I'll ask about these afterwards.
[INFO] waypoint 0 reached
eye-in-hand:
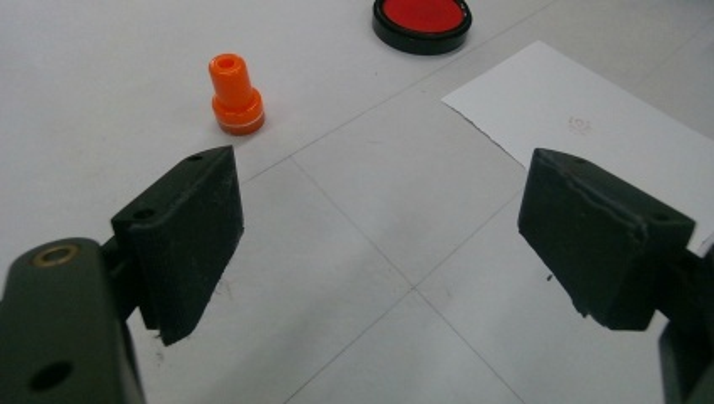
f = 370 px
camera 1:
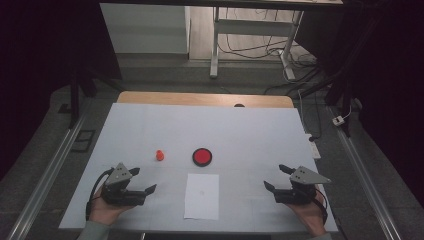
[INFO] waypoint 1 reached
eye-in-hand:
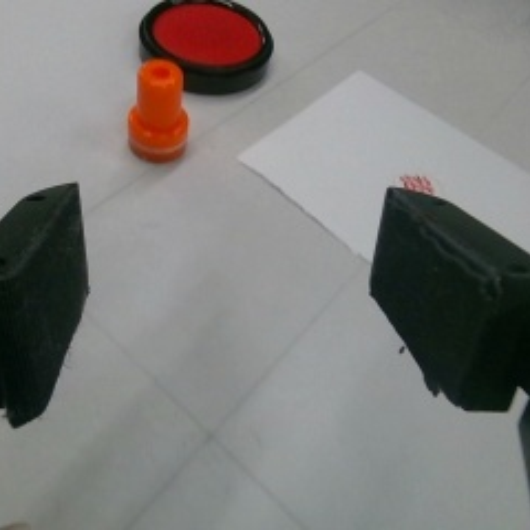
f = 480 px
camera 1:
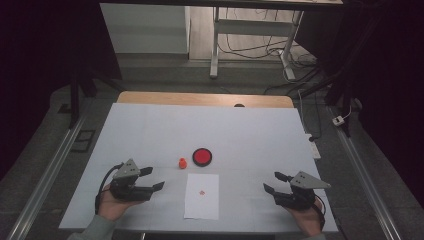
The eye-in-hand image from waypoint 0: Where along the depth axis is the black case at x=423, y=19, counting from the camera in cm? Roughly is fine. 25 centimeters
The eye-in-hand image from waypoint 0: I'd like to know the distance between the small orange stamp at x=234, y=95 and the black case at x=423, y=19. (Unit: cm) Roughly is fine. 14 centimeters
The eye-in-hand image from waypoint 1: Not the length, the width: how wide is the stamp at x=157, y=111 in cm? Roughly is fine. 2 centimeters
